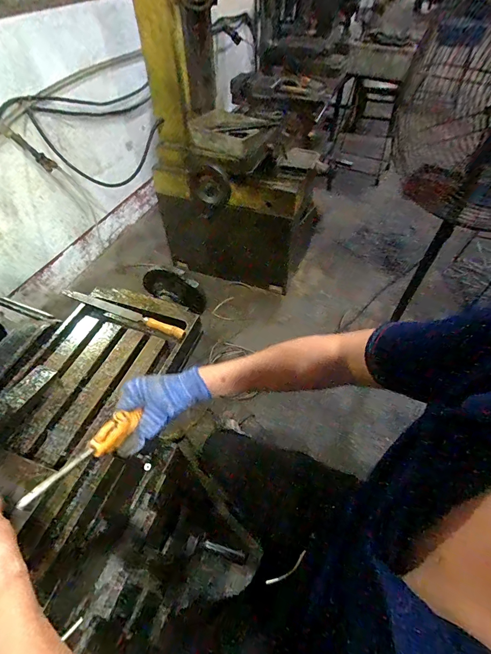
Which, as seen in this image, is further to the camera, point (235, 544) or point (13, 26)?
point (13, 26)

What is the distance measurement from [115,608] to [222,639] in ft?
0.568

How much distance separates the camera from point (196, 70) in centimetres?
127.5

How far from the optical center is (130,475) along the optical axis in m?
0.601

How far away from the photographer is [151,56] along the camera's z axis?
3.971ft

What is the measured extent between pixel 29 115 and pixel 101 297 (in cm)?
128.1

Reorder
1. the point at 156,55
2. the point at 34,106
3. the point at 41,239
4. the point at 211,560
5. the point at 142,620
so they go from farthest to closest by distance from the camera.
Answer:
the point at 41,239 > the point at 34,106 > the point at 156,55 > the point at 211,560 > the point at 142,620

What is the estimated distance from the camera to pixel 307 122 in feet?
4.281

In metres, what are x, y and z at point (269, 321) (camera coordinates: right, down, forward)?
(0.135, -0.029, 1.832)

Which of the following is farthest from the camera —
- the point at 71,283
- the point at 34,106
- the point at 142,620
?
the point at 71,283

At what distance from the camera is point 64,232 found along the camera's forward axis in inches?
70.52

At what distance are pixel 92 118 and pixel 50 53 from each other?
31.8cm

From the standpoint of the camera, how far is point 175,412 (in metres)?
0.397

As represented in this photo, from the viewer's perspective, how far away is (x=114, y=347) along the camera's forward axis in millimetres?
597

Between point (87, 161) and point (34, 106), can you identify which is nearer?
point (34, 106)

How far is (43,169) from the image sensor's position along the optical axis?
151.3 cm

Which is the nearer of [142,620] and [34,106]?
[142,620]

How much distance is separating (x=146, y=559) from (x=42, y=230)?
1.683 m

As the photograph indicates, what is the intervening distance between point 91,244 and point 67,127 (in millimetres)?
614

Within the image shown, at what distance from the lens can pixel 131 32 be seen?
60.58 inches

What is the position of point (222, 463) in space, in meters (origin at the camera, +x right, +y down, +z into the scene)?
(-0.047, 0.276, 0.661)

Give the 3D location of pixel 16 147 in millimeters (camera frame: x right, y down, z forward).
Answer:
(-968, -761, 1378)

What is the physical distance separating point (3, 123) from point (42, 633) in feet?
5.547
